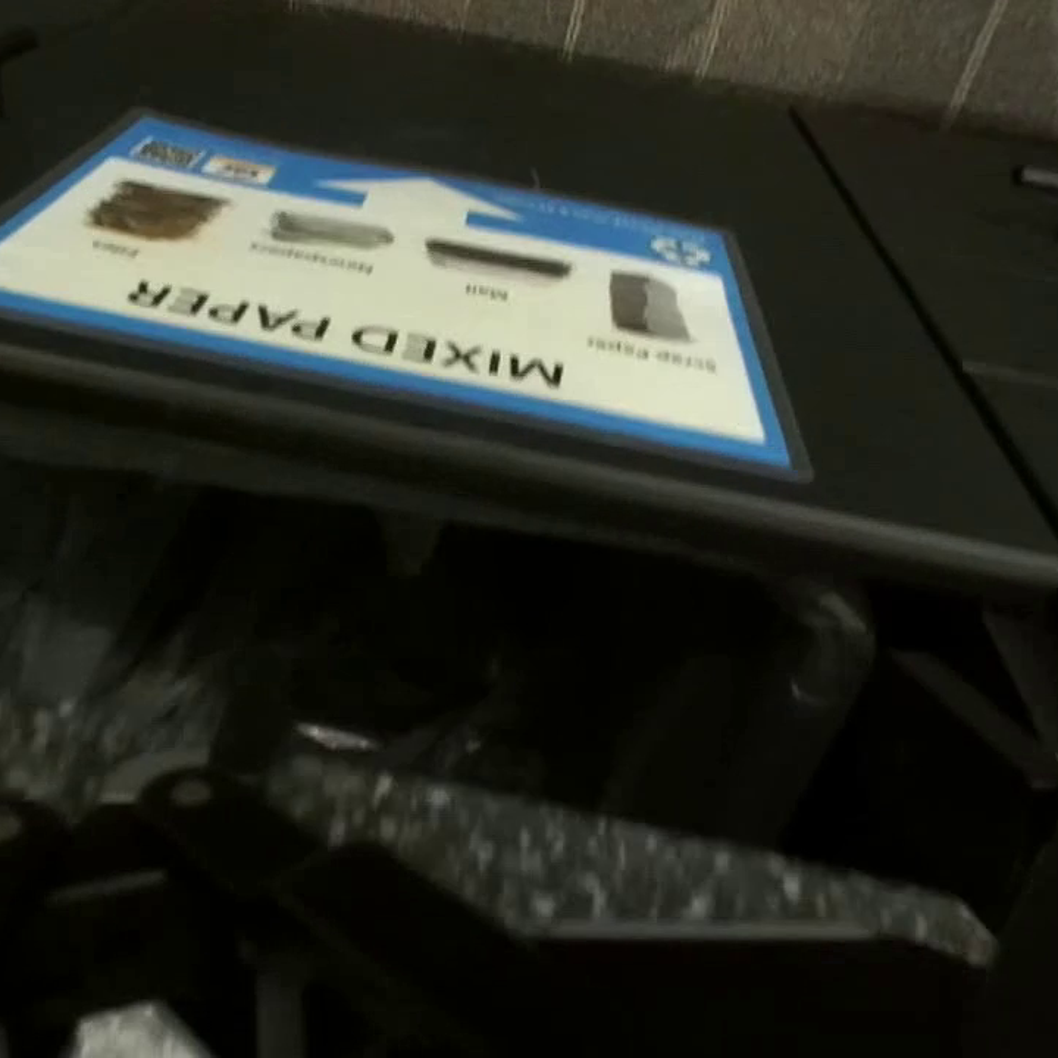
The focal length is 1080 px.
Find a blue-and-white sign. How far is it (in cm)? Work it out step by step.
Pixel: (541, 306)
Endpoints: (15, 202), (766, 353)
Span in the image = √((766 - 15)² + (353 - 202)²) = 766 px
Actual span ≈ 28.9 cm
Depth = focal length × actual span / span in the image = 1080 × 28.9 / 766 = 40.7 cm
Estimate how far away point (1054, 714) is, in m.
0.29
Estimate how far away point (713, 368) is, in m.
0.38
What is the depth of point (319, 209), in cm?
45.7
